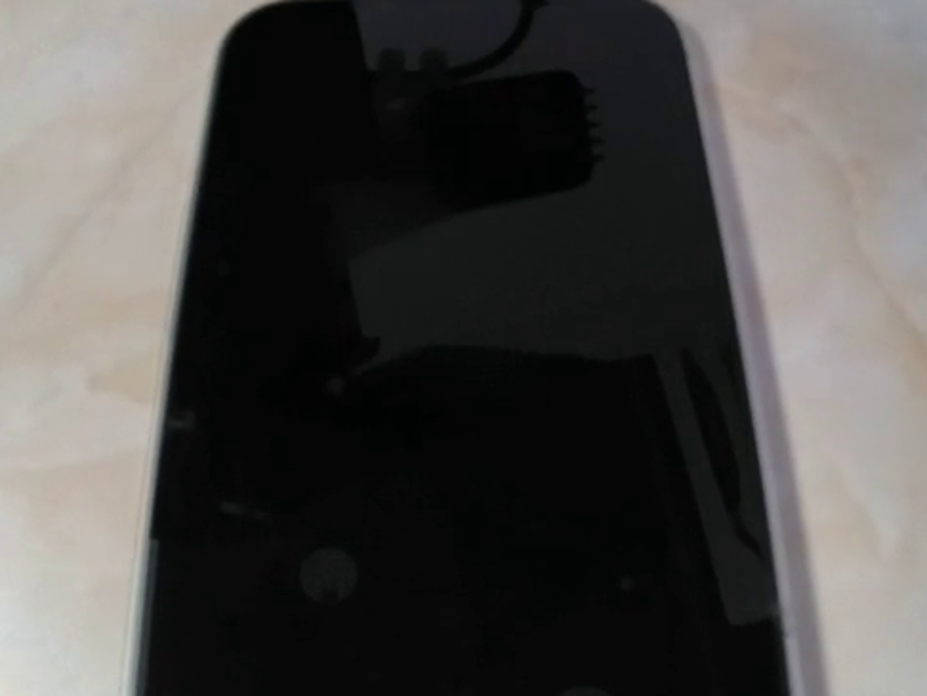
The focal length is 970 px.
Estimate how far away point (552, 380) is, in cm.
11.7
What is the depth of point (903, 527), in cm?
11.1
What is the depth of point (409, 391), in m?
0.12
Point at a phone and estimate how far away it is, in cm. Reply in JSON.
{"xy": [473, 523], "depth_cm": 10.8}
